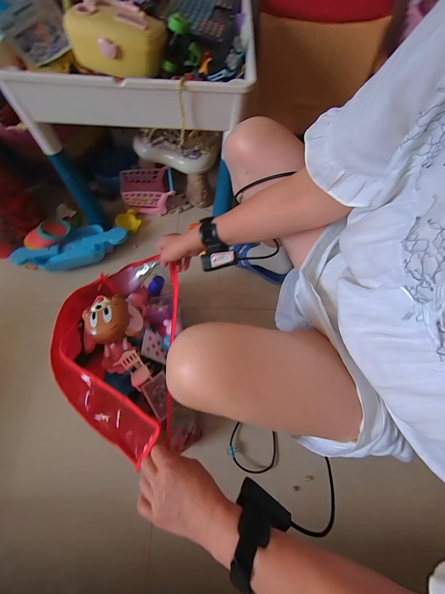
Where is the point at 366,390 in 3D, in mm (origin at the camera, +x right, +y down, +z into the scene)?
(175, 111, 318)

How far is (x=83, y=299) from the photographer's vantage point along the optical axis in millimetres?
542

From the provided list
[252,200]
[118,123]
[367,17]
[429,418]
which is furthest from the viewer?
[367,17]

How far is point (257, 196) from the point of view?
0.40 m

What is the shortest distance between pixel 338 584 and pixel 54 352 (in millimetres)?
520

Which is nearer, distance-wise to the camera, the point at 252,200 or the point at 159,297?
the point at 252,200

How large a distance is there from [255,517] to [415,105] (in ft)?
1.50

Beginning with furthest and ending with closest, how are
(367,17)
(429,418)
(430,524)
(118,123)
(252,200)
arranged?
1. (367,17)
2. (430,524)
3. (118,123)
4. (252,200)
5. (429,418)

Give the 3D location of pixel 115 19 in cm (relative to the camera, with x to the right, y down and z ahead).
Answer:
(-20.4, -52.5, 42.5)

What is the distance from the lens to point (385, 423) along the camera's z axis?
319 mm

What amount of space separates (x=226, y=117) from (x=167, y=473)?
0.64 metres

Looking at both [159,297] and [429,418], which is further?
[159,297]

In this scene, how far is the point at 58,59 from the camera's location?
48.0 cm

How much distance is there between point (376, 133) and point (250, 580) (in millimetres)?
458

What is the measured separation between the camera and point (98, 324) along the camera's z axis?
494 millimetres

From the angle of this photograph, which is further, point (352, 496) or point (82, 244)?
point (82, 244)

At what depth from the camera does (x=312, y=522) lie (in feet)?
2.02

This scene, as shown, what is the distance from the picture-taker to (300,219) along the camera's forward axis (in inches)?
14.85

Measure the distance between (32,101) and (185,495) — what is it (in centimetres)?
73.2

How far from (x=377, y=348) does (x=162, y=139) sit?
85.2 cm

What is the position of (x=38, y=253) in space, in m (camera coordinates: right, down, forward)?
(-0.587, -0.145, 0.756)

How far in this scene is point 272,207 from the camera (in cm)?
38.8

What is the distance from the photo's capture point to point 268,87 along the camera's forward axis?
70.7cm
